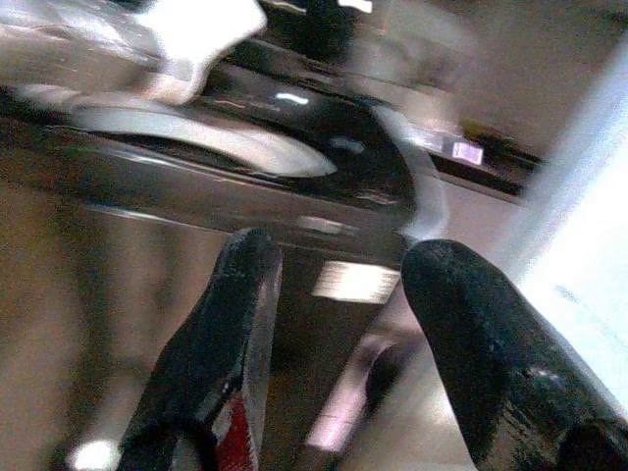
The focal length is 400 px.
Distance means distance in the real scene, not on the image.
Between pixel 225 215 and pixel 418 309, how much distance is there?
0.30 meters

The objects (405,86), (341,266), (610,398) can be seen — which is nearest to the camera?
(610,398)

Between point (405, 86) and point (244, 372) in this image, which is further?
point (405, 86)

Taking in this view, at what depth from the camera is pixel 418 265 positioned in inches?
3.68

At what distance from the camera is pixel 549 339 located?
63 mm

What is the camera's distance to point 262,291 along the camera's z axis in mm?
73

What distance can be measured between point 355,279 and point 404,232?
0.07m

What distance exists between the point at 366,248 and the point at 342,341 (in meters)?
0.12

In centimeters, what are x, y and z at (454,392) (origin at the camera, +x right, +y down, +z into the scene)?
(2.7, 3.1, 7.5)

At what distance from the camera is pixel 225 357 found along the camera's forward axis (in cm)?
6.0

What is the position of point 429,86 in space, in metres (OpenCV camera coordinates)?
(0.274, -0.338, 0.935)

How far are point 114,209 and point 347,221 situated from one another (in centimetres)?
21.6

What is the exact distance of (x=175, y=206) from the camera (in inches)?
14.49

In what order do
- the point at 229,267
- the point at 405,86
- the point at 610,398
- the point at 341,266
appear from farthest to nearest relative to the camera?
the point at 405,86, the point at 341,266, the point at 229,267, the point at 610,398

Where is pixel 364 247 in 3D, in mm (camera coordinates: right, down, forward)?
(50, 17, 390)

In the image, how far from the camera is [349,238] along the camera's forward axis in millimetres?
385

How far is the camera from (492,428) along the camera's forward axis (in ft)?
0.21

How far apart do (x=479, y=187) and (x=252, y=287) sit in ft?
3.18

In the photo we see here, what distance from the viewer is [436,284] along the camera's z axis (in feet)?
0.28

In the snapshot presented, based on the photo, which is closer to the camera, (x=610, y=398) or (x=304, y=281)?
(x=610, y=398)

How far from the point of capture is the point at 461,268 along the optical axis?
0.268 feet

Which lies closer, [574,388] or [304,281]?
[574,388]

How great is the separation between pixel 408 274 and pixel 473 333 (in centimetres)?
3.2
